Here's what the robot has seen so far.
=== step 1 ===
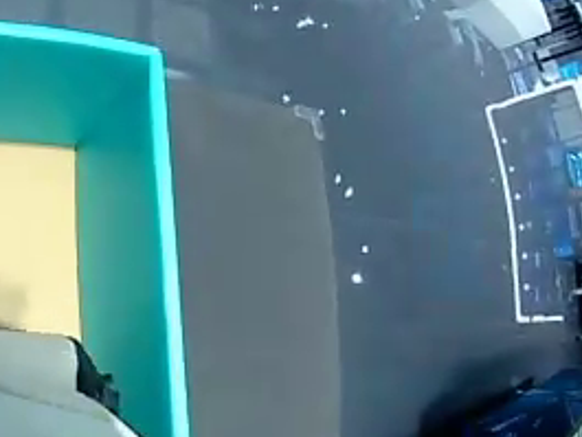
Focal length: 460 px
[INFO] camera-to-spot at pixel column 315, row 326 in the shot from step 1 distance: 471 mm
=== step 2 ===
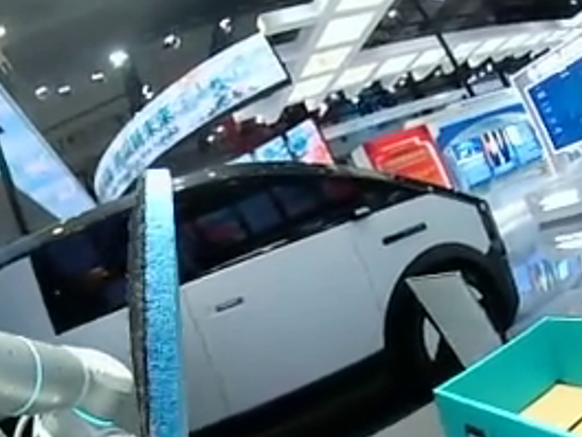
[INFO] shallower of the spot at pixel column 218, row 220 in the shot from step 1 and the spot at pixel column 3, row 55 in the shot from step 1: The spot at pixel column 3, row 55 in the shot from step 1
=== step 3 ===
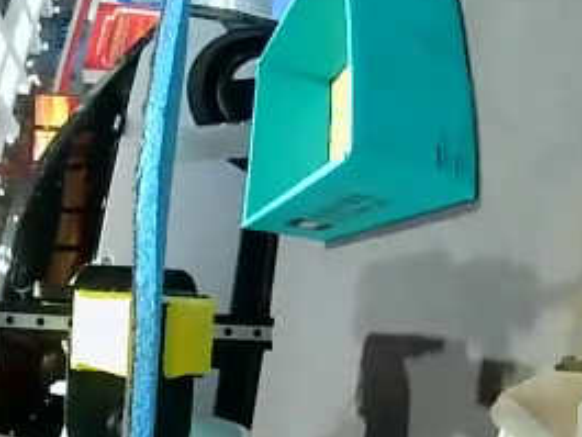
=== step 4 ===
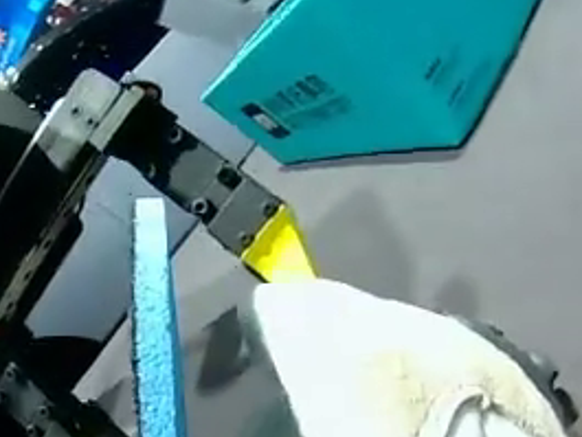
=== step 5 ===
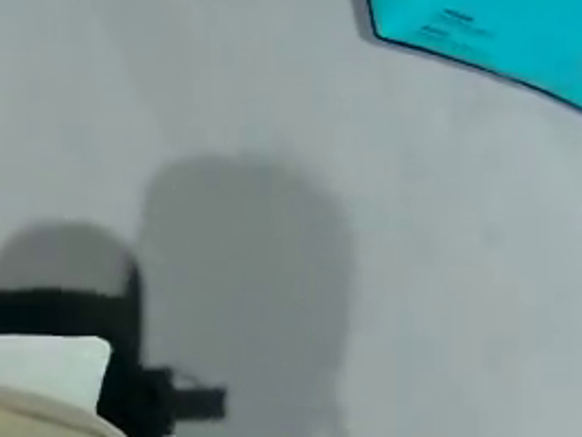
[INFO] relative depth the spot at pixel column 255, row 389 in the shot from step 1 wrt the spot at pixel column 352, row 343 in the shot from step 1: -425 mm
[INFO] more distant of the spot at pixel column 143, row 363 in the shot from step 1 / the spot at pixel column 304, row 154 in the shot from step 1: The spot at pixel column 304, row 154 in the shot from step 1
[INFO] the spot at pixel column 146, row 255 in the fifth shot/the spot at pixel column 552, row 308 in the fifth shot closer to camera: The spot at pixel column 146, row 255 in the fifth shot
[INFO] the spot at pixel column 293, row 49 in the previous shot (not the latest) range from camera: 334 mm
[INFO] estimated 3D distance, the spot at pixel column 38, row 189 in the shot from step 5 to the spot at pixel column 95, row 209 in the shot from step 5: 29 mm
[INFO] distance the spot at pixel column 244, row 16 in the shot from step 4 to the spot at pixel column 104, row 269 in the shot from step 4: 2031 mm
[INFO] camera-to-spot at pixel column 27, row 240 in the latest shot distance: 188 mm
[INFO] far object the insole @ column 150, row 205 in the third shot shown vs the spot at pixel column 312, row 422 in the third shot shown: The spot at pixel column 312, row 422 in the third shot shown
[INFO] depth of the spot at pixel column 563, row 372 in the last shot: 303 mm
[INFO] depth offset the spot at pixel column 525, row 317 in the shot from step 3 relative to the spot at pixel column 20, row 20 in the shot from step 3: -5930 mm
